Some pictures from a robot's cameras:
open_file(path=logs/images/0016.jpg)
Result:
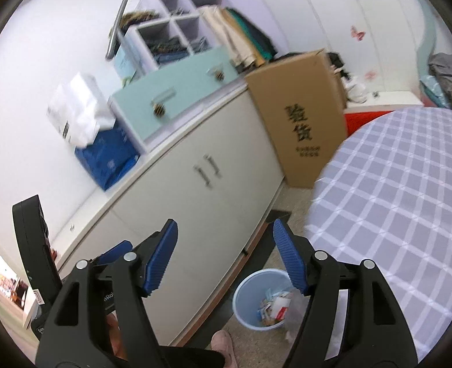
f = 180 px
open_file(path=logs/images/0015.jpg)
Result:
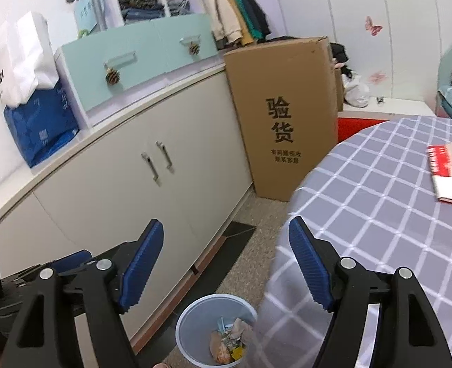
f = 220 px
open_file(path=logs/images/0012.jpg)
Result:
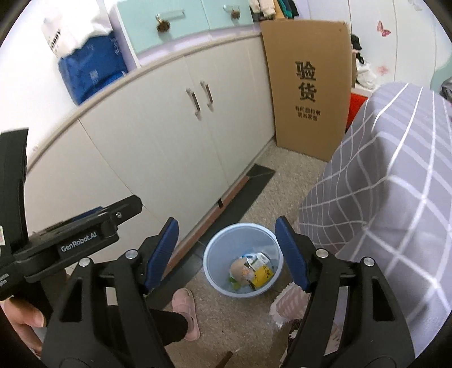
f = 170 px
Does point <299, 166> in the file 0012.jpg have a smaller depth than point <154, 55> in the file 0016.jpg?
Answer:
no
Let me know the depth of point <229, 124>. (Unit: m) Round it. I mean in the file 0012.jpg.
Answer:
0.77
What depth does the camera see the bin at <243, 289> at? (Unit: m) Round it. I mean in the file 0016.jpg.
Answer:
0.61
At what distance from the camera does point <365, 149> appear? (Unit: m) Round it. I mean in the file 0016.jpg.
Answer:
0.23
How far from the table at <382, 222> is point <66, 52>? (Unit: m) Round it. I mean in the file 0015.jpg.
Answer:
0.80
